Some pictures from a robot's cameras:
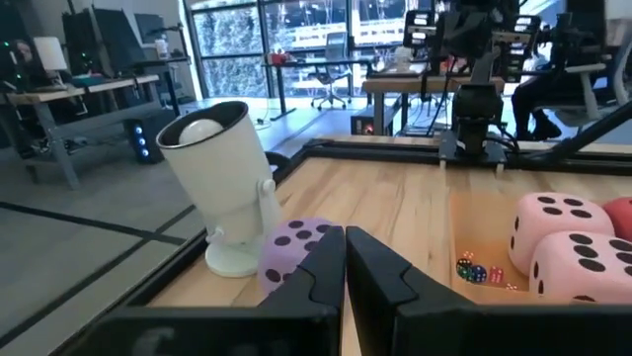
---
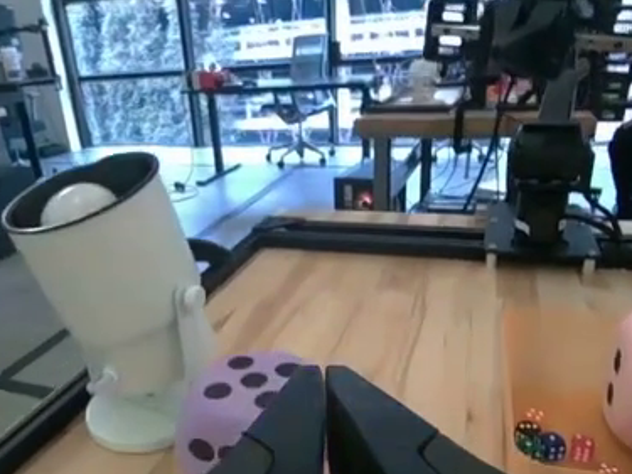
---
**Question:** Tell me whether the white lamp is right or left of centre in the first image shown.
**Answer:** Left.

